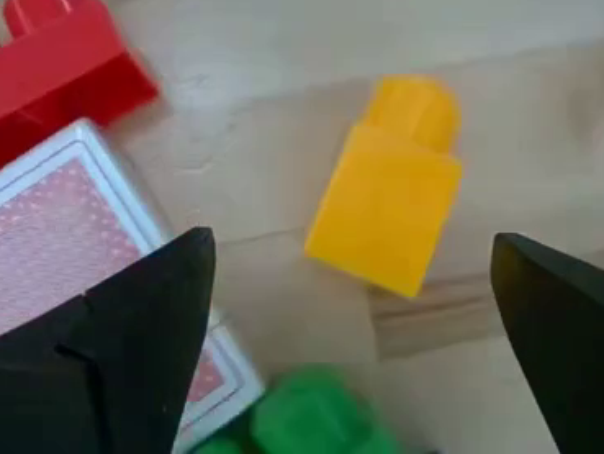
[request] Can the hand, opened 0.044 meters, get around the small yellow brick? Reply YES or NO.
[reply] YES
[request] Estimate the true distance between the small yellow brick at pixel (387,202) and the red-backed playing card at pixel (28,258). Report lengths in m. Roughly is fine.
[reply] Best guess: 0.10 meters.
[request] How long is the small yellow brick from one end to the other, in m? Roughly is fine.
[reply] It's 0.06 meters long.
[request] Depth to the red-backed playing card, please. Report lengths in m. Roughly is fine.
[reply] Close to 0.14 meters.
